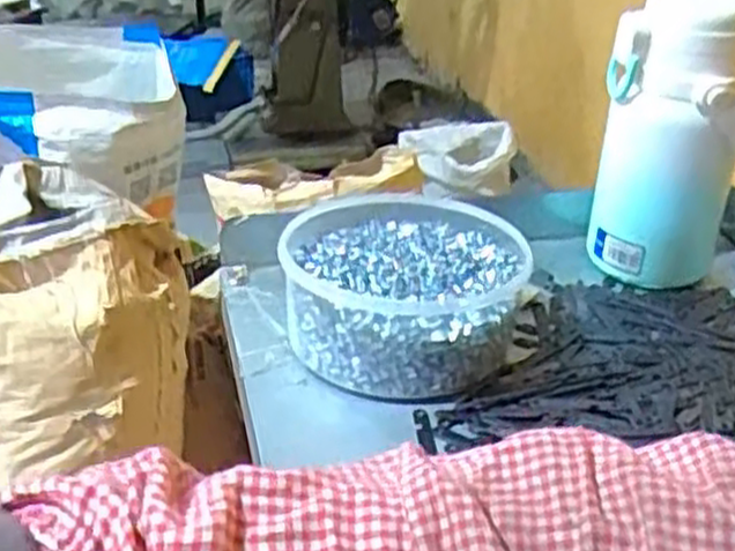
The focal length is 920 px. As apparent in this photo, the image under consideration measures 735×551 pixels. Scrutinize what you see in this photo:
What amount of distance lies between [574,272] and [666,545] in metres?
0.43

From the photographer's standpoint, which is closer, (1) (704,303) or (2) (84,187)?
(1) (704,303)

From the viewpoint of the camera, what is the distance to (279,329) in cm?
58.4

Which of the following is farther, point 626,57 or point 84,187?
point 84,187

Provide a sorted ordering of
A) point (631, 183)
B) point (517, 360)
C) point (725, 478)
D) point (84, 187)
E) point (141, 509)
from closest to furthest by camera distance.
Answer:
point (141, 509)
point (725, 478)
point (517, 360)
point (631, 183)
point (84, 187)

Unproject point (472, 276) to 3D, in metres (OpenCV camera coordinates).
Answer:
(0.063, 0.001, 0.554)

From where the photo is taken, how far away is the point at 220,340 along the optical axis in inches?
61.38

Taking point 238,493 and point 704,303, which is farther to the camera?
point 704,303

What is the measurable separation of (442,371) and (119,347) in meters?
0.78

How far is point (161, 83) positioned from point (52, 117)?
10.62 inches

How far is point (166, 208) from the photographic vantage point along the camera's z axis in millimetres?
1606

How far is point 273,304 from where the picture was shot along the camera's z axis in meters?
0.62

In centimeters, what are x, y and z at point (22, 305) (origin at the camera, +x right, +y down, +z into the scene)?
(-43.2, 3.8, 117.4)

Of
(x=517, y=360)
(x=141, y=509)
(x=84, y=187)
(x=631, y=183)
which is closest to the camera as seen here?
(x=141, y=509)

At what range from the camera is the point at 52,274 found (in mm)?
1205

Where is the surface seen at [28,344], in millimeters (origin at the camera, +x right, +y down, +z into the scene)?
(-423, 87, 1168)

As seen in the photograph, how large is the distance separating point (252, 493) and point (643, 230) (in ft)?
1.48

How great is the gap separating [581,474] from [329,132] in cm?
272.4

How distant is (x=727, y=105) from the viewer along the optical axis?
23.06 inches

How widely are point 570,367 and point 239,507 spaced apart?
0.33m

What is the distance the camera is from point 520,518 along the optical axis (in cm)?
27.5

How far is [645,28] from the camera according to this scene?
598 millimetres

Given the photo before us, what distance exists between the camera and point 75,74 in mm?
1738
